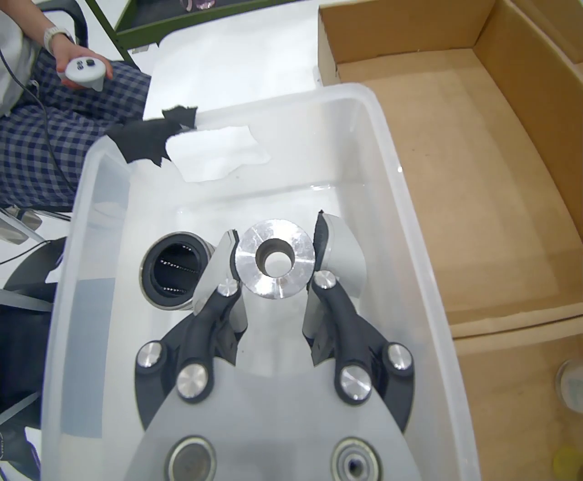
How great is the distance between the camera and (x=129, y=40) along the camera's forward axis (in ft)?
2.187

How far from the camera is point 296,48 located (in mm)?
301

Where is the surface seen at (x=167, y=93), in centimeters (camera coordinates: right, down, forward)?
(-16.6, -19.9, 30.9)

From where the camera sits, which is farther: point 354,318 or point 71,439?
point 71,439

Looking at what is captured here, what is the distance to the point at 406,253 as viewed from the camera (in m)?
0.101

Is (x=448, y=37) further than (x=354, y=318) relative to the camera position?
Yes

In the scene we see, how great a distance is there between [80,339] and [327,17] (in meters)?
0.354

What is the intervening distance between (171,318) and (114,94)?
48.1 cm

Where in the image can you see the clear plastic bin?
(387, 150)

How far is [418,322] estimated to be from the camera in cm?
9.6

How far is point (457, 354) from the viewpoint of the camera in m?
0.156

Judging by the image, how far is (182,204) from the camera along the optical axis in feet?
0.775

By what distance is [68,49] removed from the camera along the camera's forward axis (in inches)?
14.25

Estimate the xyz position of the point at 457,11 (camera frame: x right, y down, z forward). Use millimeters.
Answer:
(202, -250, 215)

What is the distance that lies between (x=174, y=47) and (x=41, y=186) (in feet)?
1.150

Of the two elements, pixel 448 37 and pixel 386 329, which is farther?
pixel 448 37

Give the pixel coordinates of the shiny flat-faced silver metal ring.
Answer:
[291,278]

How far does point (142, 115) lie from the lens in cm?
43.7

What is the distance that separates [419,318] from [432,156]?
0.188 metres
